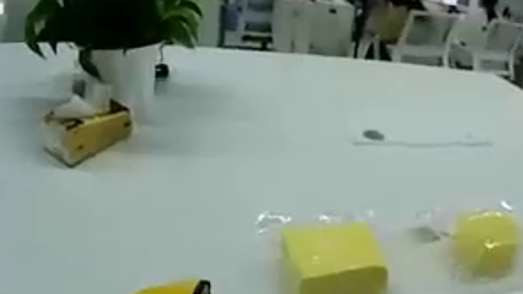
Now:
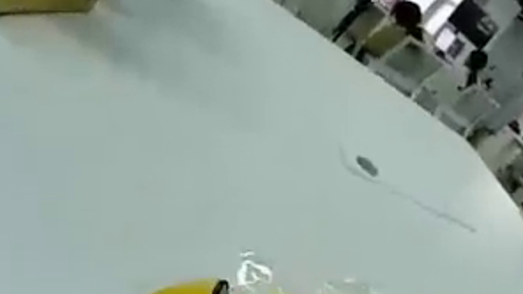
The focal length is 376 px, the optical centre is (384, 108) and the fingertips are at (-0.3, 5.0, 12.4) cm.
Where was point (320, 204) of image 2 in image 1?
[331, 175]
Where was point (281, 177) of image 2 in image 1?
[298, 170]
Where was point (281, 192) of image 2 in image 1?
[299, 178]
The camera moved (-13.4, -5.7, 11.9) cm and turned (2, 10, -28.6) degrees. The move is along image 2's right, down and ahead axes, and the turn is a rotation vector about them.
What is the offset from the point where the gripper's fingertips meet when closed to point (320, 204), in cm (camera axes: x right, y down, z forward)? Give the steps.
Same point in image 1: (331, 175)
Lens distortion: small
With the camera's turn undone = (331, 175) rotated by (-2, -10, 28.6) degrees = (233, 140)
Disparity in x = 233 - 320 = -87 px
Pixels from centre = 233 - 384 = -151 px
Depth = (focal length * move right - pixels from centre * move ahead) / disparity = (376 * (-13.4) - (-151) * 11.9) / (-87) = (-5038.4 - (-1796.9)) / (-87) = -3241.5 / (-87) = 37.3 cm
Right of the camera ~ -6.6 cm
Down from the camera ~ 9.8 cm
Offset = (right, down, depth) - fingertips = (-6.6, 9.8, 37.3) - (-0.3, 5.0, 12.4) = (-6.3, 4.8, 24.9) cm
If I closed now, would that point be between the fingertips? no
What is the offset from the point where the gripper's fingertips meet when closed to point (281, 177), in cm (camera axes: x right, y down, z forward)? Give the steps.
Same point in image 1: (298, 170)
Lens distortion: small
With the camera's turn undone = (298, 170) rotated by (-2, -10, 28.6) degrees = (203, 118)
Disparity in x = 203 - 281 = -78 px
Pixels from centre = 203 - 384 = -181 px
Depth = (focal length * move right - pixels from centre * move ahead) / disparity = (376 * (-13.4) - (-181) * 11.9) / (-78) = (-5038.4 - (-2153.9)) / (-78) = -2884.5 / (-78) = 37.0 cm
Right of the camera ~ -10.6 cm
Down from the camera ~ 7.1 cm
Offset = (right, down, depth) - fingertips = (-10.6, 7.1, 37.0) - (-0.3, 5.0, 12.4) = (-10.3, 2.1, 24.6) cm
If I closed now, would that point be between the fingertips? no
